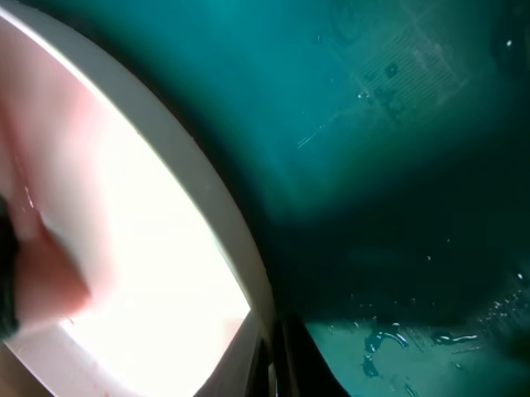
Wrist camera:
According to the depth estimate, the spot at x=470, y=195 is 0.066 m from the camera.
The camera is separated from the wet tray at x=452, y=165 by 0.065 m.
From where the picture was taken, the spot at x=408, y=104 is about 0.064 m away.
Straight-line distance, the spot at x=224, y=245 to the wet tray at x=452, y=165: 0.051 m.
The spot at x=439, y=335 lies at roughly 0.082 m from the camera.
